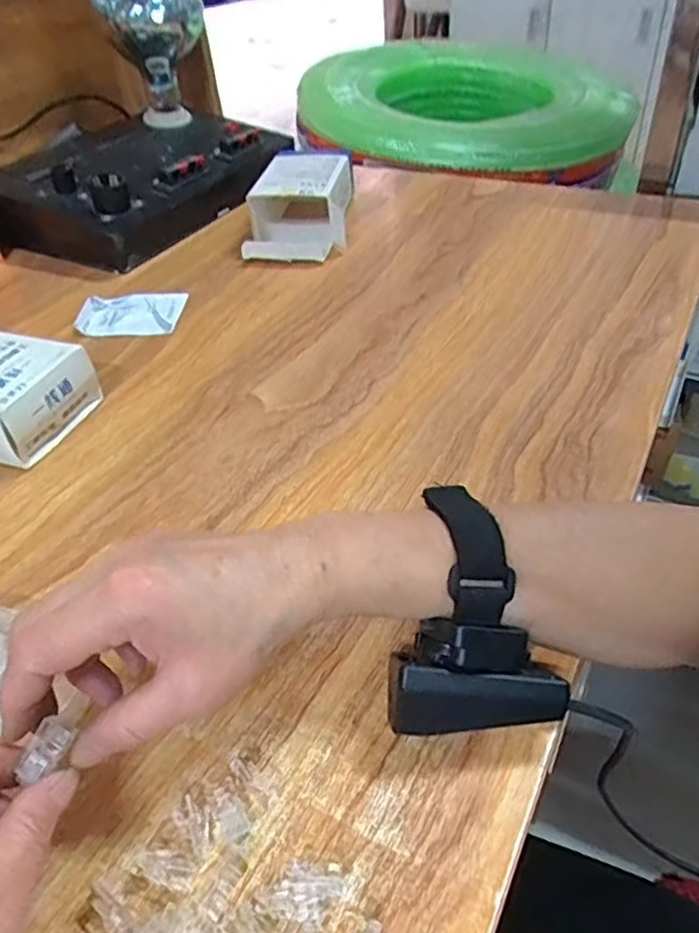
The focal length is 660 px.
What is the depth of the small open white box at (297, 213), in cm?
68.4
